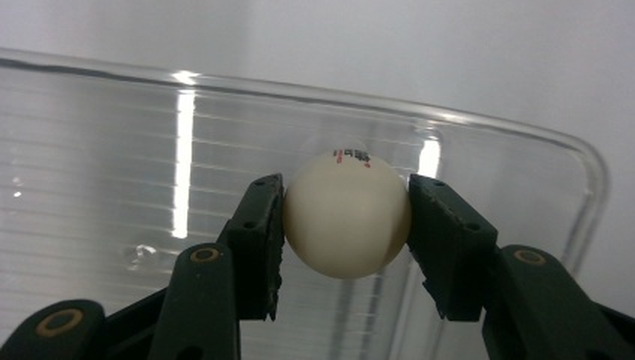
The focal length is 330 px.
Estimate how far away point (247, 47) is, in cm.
13.2
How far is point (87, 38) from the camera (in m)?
0.131
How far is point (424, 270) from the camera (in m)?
0.083
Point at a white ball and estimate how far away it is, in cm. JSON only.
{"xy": [346, 216], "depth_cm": 7.4}
